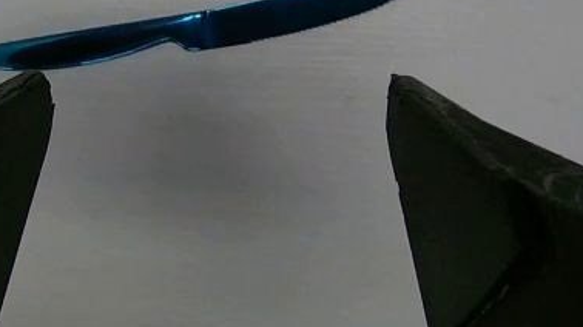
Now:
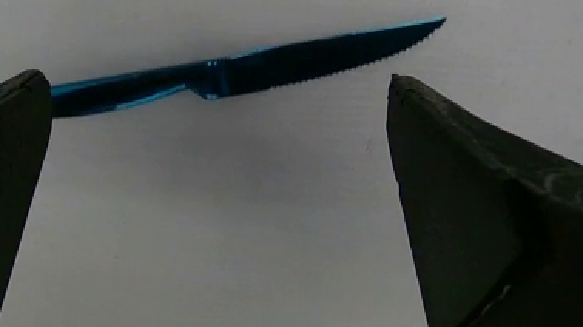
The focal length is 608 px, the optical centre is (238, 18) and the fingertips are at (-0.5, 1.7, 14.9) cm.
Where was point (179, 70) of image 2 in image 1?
[163, 22]
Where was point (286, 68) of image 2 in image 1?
[269, 22]
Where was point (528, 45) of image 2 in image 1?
[499, 2]
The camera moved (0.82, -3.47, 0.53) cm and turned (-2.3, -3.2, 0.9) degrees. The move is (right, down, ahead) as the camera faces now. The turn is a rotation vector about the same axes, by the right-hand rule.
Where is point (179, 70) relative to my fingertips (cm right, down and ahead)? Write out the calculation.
In image 1: (163, 22)
Lens distortion: small
Without the rotation = (163, 22) rotated by (2.3, 3.2, -0.9) degrees = (197, -1)
Shift in y = -1 - 70 = -71 px
Pixels from centre = -1 - 18 = -19 px
Depth = (focal length * move down - pixels from centre * move ahead) / shift = (608 * (-3.47) - (-19) * 0.53) / (-71) = (-2109.76 - (-10.07)) / (-71) = -2099.69 / (-71) = 29.6 cm
Right of the camera = (x - centre x) * depth / focal length = (179 - 238) * 29.6 / 608 = -2.9 cm
Down from the camera = (y - centre y) * depth / focal length = (70 - 18) * 29.6 / 608 = 2.5 cm
From the fingertips = (right, down, depth) - fingertips = (-2.9, 2.5, 29.6) - (-0.5, 1.7, 14.9) = (-2.4, 0.8, 14.7) cm
Between the fingers? no
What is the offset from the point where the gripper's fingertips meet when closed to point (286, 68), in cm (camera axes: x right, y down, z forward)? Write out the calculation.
In image 1: (269, 22)
Lens distortion: small
Without the rotation = (269, 22) rotated by (2.3, 3.2, -0.9) degrees = (303, -3)
Shift in y = -3 - 68 = -71 px
Pixels from centre = -3 - 18 = -21 px
Depth = (focal length * move down - pixels from centre * move ahead) / shift = (608 * (-3.47) - (-21) * 0.53) / (-71) = (-2109.76 - (-11.13)) / (-71) = -2098.63 / (-71) = 29.6 cm
Right of the camera = (x - centre x) * depth / focal length = (286 - 238) * 29.6 / 608 = 2.3 cm
Down from the camera = (y - centre y) * depth / focal length = (68 - 18) * 29.6 / 608 = 2.4 cm
From the fingertips = (right, down, depth) - fingertips = (2.3, 2.4, 29.6) - (-0.5, 1.7, 14.9) = (2.8, 0.7, 14.7) cm
Between the fingers? no
